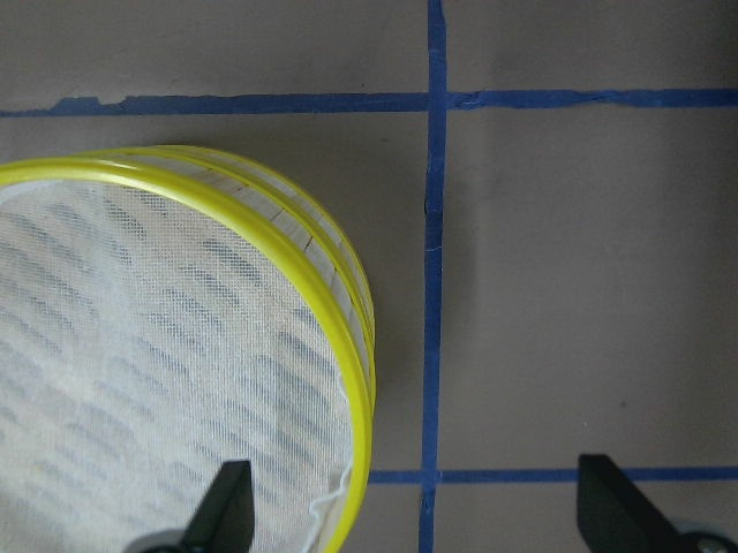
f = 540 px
how far apart the surface at <233, 275> and the surface at <285, 142>
In cm, please. -> 10.4 cm
Estimate the camera's range to the surface at <163, 463>. In cm, please. -> 25.2 cm
Report the depth value at the surface at <646, 368>. In cm, please. -> 33.6 cm
